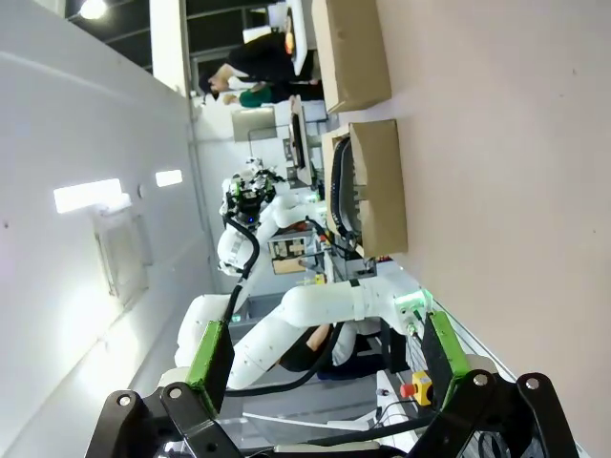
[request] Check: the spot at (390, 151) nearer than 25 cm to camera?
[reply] no
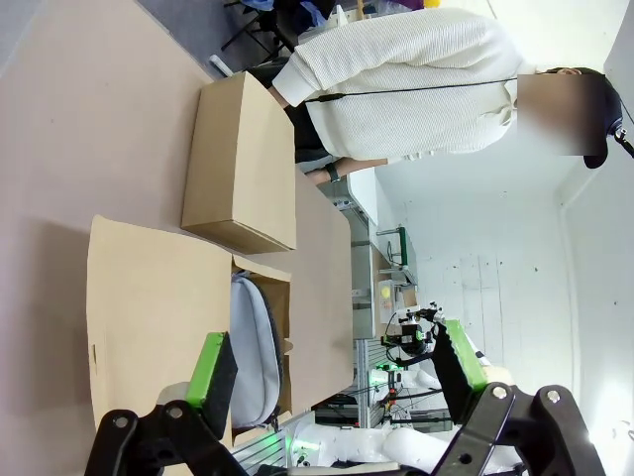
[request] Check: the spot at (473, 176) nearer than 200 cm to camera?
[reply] no
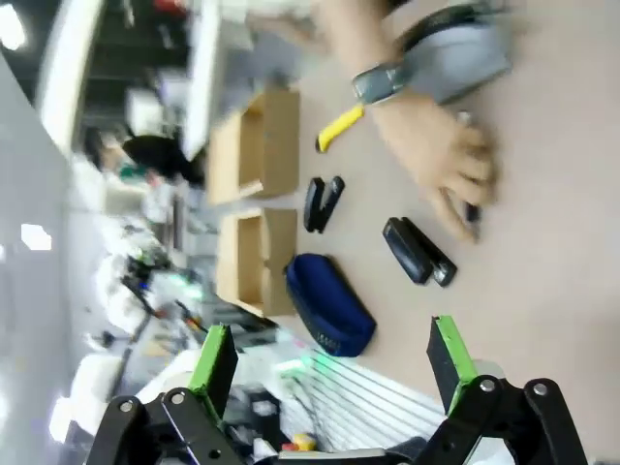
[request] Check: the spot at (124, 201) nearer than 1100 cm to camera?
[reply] yes
